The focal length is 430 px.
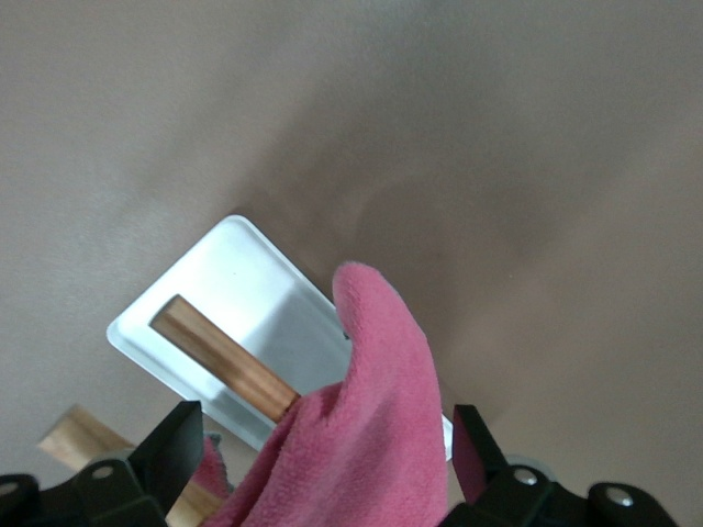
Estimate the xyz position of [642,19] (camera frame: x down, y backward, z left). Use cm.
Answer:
(-15.0, -25.4, -17.3)

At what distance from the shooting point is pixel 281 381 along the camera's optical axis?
16.8 centimetres

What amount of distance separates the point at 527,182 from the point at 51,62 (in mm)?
267

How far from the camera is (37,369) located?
242 millimetres

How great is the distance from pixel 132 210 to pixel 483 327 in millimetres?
233

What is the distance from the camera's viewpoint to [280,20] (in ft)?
0.702

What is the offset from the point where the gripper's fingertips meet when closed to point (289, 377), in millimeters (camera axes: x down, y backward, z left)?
(8, -110, 32)

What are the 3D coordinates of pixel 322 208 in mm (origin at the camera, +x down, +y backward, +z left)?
(-35, -248, 19)

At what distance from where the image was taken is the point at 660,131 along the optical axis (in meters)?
0.280

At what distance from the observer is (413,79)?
0.777 feet

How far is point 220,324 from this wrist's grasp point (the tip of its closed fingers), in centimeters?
11.7

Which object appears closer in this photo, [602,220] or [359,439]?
[359,439]

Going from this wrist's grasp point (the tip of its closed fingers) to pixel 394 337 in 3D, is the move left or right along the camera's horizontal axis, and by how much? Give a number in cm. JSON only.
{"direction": "right", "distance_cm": 2.7}

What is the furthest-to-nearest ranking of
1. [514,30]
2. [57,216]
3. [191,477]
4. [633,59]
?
1. [633,59]
2. [514,30]
3. [57,216]
4. [191,477]

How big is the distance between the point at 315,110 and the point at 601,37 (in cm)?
17.8

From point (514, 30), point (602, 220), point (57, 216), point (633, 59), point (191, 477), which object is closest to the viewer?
point (191, 477)

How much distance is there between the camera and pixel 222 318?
0.253m

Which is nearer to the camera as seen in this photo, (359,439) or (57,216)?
(359,439)

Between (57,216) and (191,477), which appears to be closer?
(191,477)

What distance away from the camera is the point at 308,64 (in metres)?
0.223

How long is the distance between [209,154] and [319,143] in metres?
0.059

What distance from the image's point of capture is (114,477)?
0.337 feet

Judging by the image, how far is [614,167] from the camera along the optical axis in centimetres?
28.2

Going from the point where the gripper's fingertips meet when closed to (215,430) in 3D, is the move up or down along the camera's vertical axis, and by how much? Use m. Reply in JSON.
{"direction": "down", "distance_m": 0.045}

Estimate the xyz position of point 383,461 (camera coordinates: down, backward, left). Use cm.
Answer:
(7.6, -16.7, -1.1)

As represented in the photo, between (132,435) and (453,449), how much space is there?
0.214 m

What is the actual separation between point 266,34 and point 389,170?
0.316 ft
